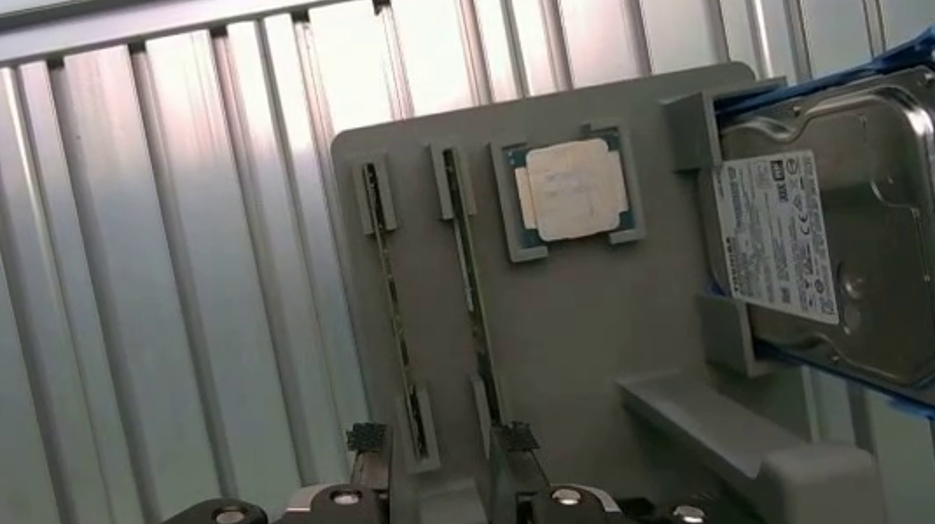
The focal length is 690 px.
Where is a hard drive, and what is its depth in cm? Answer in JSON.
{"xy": [864, 304], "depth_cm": 22.2}
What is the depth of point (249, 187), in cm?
33.6
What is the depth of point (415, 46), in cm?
33.4
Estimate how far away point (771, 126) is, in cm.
25.7
